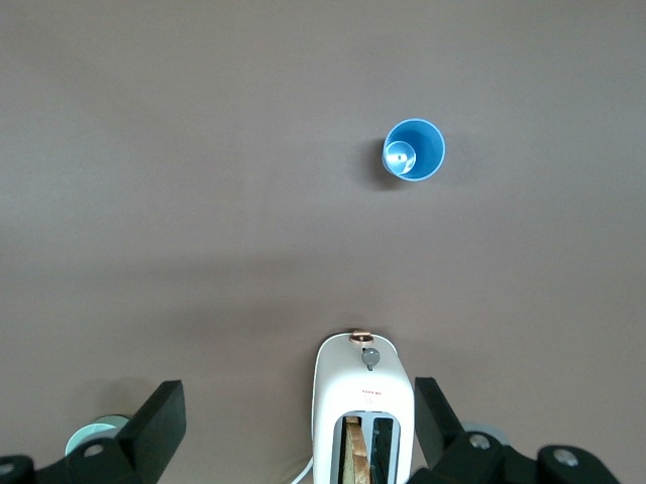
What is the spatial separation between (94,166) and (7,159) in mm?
137

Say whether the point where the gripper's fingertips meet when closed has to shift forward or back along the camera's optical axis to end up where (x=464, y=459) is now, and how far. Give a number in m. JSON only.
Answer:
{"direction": "back", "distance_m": 0.067}

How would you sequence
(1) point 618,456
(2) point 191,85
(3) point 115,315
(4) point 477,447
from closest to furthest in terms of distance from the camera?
(4) point 477,447
(2) point 191,85
(3) point 115,315
(1) point 618,456

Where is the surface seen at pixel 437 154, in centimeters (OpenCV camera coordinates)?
(15.9, -12.6, 55.3)

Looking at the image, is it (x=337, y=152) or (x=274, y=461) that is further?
(x=274, y=461)

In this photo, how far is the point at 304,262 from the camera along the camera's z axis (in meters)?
0.646

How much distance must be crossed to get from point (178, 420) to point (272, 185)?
0.512 meters

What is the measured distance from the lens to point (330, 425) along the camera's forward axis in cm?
51.8

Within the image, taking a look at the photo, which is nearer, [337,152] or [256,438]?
[337,152]

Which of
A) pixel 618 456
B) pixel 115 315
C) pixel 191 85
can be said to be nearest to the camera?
pixel 191 85

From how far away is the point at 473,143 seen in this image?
0.628 m

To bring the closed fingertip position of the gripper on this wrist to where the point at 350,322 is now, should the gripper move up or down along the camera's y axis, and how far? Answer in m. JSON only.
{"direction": "down", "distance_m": 0.073}

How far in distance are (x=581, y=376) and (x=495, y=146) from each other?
0.430 metres

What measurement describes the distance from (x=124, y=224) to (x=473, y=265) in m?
0.580

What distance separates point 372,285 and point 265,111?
0.331m

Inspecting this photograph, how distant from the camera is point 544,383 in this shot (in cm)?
67.8

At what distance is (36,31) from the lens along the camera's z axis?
59.5cm

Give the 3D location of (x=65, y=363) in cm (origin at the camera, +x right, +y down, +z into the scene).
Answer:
(-44.7, 20.6, 66.4)

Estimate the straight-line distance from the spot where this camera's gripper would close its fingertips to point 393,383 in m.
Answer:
0.393

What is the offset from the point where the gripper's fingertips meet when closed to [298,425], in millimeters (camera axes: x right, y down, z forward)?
(-37, 260, 520)

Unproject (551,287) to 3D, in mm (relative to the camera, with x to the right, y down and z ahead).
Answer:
(383, 75, 657)

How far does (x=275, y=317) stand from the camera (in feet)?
2.156

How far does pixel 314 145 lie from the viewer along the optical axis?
0.625 m

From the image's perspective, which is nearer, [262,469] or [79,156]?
[79,156]

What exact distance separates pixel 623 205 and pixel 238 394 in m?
0.722

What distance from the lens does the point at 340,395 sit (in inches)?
20.15

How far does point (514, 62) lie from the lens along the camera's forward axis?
2.007 feet
